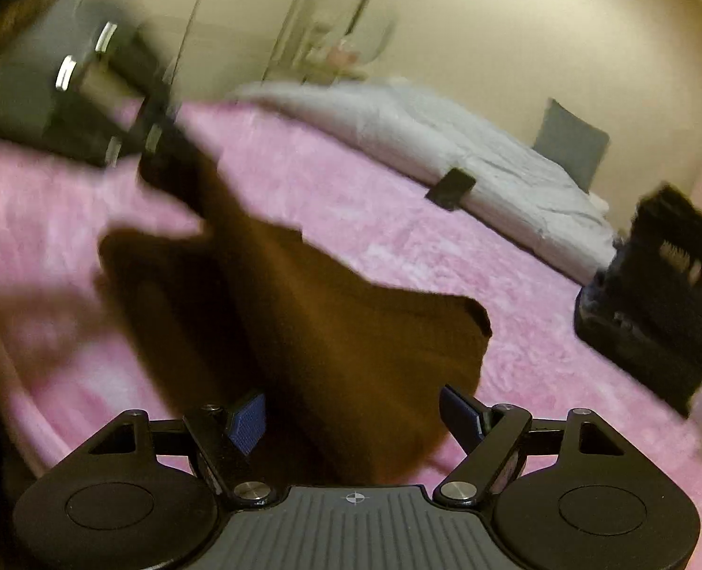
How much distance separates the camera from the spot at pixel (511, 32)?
148.6 cm
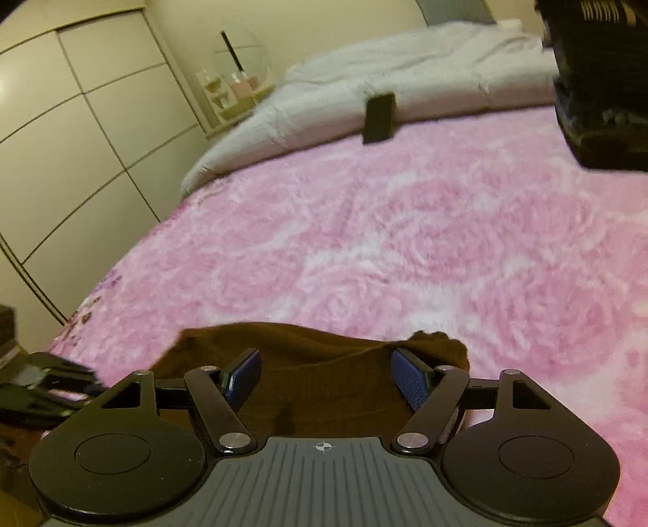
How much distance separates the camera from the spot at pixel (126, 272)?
62.1 cm
